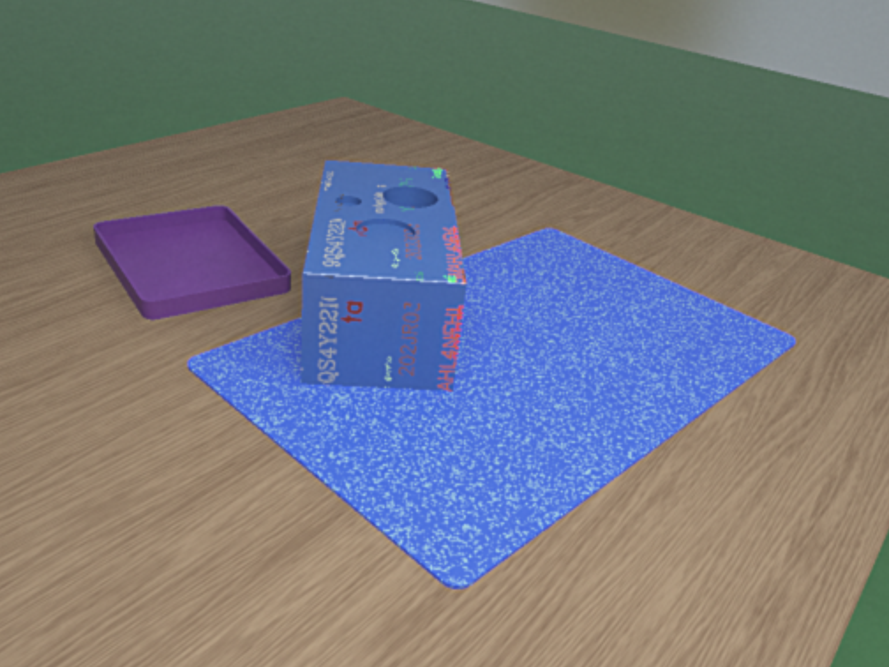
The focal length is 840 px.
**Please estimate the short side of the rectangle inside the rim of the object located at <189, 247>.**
4.2 inches.

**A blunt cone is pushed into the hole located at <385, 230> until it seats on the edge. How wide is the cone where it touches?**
1.5 inches.

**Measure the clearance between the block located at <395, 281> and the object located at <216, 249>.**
0.7 inches.

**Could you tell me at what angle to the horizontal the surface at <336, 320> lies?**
90°.

